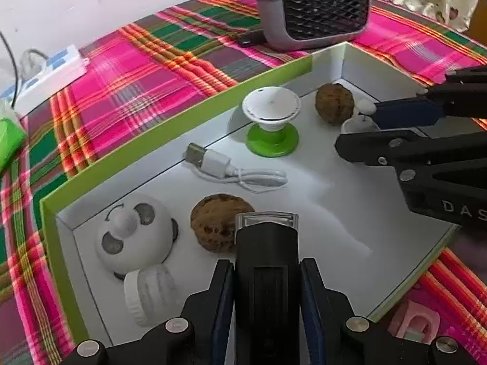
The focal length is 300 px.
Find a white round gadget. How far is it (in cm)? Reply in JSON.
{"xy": [271, 107], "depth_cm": 16.4}
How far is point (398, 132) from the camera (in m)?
0.138
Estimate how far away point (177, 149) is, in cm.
17.7
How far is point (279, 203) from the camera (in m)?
0.164
